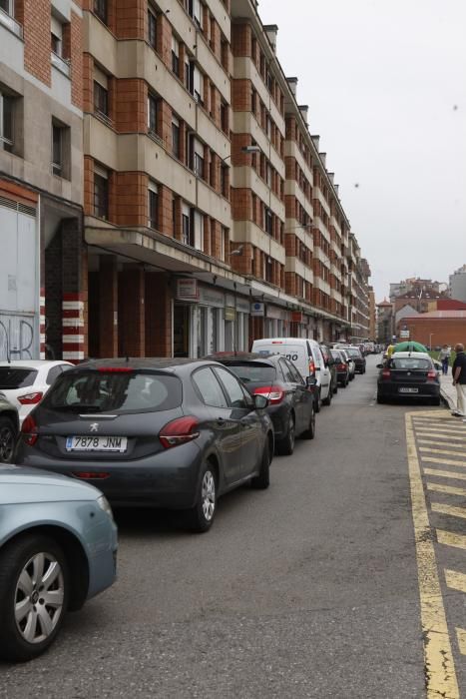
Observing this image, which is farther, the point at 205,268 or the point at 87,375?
the point at 205,268

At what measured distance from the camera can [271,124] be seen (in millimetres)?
48219

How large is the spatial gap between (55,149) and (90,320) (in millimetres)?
6477

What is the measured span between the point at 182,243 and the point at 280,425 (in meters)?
18.0

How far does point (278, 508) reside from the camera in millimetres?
7688

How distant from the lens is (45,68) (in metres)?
18.6

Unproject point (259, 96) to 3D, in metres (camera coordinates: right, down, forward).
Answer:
(1.45, -13.59, 42.91)

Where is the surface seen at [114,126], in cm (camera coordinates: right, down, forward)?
(-349, -655, 2344)

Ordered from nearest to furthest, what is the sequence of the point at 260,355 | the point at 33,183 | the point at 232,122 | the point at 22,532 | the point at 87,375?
1. the point at 22,532
2. the point at 87,375
3. the point at 260,355
4. the point at 33,183
5. the point at 232,122

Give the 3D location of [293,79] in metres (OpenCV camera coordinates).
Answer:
(4.86, -21.53, 63.69)

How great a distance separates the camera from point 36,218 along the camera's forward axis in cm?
1806

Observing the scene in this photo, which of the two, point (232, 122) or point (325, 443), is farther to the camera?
point (232, 122)

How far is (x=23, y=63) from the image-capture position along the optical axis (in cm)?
1753

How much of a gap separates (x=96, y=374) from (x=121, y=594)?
7.53ft

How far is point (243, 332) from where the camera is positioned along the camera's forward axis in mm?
42562

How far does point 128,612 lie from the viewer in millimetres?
4527

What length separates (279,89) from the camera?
50.0 m

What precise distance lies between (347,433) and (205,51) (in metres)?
21.8

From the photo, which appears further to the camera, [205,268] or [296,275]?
[296,275]

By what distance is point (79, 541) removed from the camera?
13.5ft

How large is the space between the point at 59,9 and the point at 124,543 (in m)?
16.8

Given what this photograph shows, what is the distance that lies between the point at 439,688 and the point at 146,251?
18800 millimetres

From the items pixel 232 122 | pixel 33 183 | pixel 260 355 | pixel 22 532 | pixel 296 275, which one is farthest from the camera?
pixel 296 275
